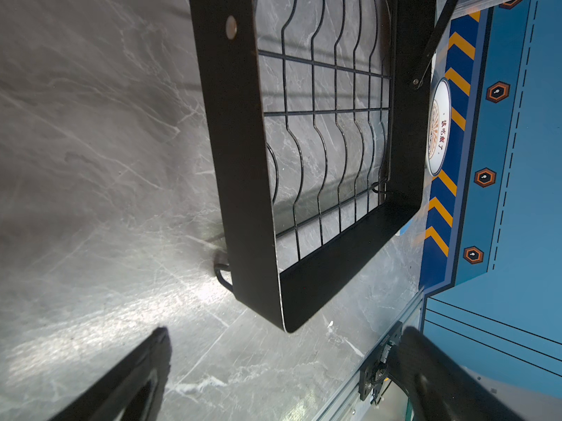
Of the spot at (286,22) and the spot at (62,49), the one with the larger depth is the spot at (286,22).
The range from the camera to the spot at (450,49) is 62cm.
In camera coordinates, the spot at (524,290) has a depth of 57cm.
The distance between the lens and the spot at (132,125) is 14cm.
